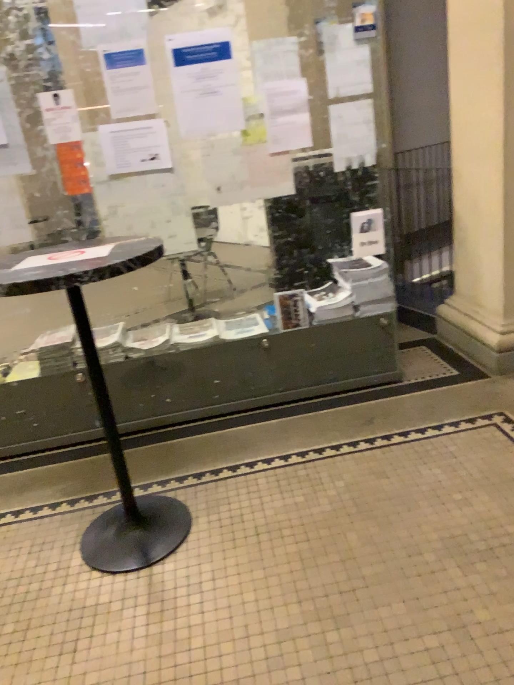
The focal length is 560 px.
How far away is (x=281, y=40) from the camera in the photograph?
2539mm

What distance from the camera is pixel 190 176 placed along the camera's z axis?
2646 millimetres

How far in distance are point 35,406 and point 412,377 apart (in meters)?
2.03

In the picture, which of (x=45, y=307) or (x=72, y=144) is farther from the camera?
(x=45, y=307)

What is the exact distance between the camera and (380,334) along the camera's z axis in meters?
3.08

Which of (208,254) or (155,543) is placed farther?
(208,254)

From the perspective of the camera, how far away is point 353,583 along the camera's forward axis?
1810 millimetres

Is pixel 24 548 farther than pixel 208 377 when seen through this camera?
No

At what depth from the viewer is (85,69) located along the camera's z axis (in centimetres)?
243

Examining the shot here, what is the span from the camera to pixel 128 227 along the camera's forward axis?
270cm

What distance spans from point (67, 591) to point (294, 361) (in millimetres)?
1578

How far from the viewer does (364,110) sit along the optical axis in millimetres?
2678

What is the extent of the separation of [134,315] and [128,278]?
19cm

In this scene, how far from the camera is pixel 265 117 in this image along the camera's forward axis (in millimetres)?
2594

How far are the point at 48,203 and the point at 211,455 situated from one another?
1.40m

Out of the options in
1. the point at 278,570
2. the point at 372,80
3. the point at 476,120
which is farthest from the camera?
the point at 476,120

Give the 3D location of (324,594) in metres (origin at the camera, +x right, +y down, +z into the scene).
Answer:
(0.22, 0.82, 1.79)

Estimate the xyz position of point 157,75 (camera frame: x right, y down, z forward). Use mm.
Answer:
(-430, -1143, 2475)

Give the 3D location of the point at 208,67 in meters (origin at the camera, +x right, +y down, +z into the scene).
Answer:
(-0.21, -1.19, 2.49)

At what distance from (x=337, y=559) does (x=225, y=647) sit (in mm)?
479

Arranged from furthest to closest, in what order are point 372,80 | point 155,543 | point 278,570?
point 372,80 → point 155,543 → point 278,570

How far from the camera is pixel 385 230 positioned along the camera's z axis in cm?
387

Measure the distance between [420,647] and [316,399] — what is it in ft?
5.20
